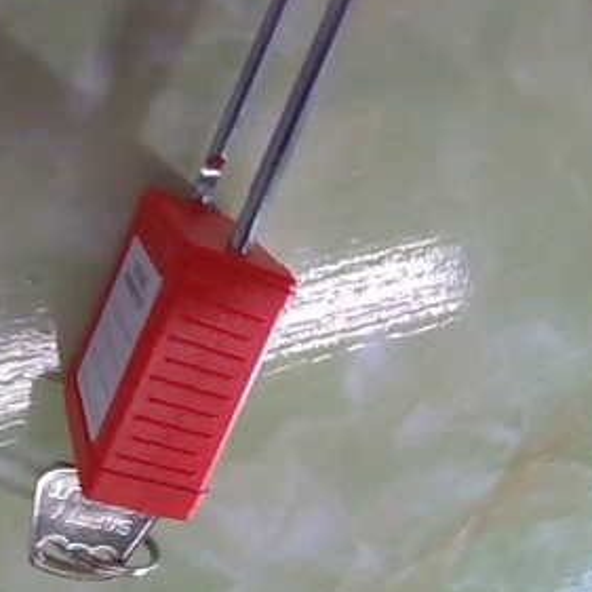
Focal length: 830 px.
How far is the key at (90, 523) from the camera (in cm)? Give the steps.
Physical size ≈ 2.5 cm
Endpoints: (31, 517), (151, 530)
Size in pixels = √((151 - 31)² + (530 - 517)²) = 121 px
Distance from the camera = focal length × physical size / size in pixels = 830 × 2.5 / 121 = 17.1 cm
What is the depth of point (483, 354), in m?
0.192
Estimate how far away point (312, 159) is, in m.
0.168
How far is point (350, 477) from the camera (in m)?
0.190
